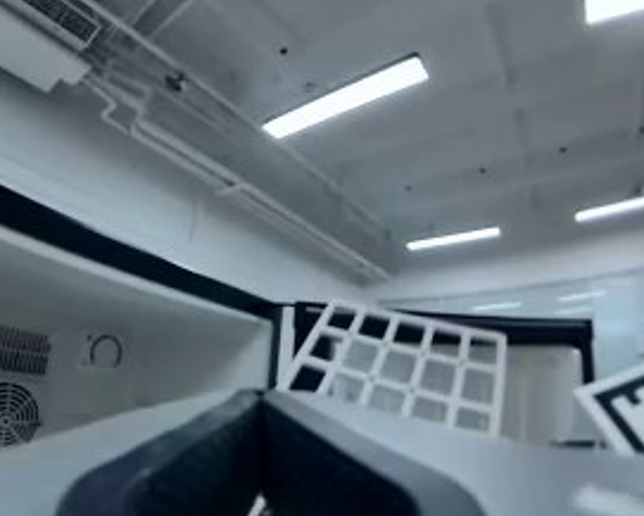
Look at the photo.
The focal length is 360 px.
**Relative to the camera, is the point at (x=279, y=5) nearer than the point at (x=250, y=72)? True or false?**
true

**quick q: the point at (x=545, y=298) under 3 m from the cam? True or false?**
false

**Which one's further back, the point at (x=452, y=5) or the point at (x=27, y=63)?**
the point at (x=452, y=5)

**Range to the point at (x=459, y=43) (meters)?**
around 2.61 m

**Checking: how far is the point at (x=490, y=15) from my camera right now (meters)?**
around 2.33 m

